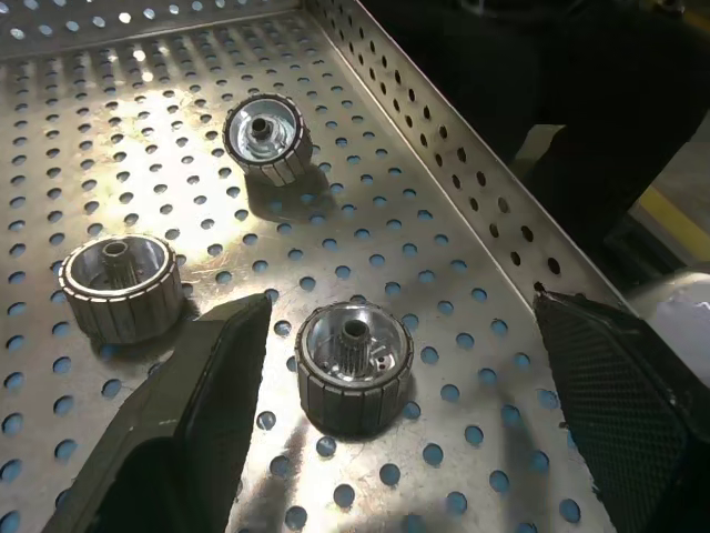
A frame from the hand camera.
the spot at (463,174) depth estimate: 191 mm.
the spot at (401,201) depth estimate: 206 mm.
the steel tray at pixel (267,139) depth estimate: 195 mm.
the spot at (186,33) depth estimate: 293 mm.
